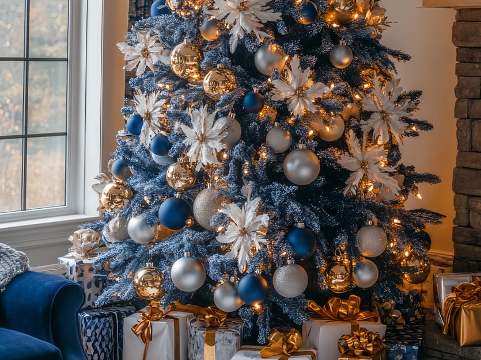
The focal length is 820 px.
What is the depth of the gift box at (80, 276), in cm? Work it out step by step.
Opposite edges: (67, 255), (91, 307)
Physical span ≈ 24.6 cm
Span in pixels = √((91 - 67)² + (307 - 255)²) = 57 px
Depth = focal length × physical span / span in pixels = 820 × 24.6 / 57 = 353.9 cm
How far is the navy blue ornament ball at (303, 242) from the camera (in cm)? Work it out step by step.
Opposite edges: (296, 226), (308, 258)
Physical span ≈ 12.6 cm
Span in pixels = √((308 - 296)² + (258 - 226)²) = 34 px
Depth = focal length × physical span / span in pixels = 820 × 12.6 / 34 = 303.9 cm
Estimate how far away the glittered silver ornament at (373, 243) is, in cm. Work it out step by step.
Opposite edges: (372, 224), (372, 258)
Physical span ≈ 13.0 cm
Span in pixels = 258 - 224 = 34 px
Depth = focal length × physical span / span in pixels = 820 × 13.0 / 34 = 313.5 cm
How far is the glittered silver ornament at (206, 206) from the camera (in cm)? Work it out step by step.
Opposite edges: (216, 189), (201, 226)
Physical span ≈ 15.5 cm
Span in pixels = √((216 - 201)² + (226 - 189)²) = 40 px
Depth = focal length × physical span / span in pixels = 820 × 15.5 / 40 = 317.8 cm
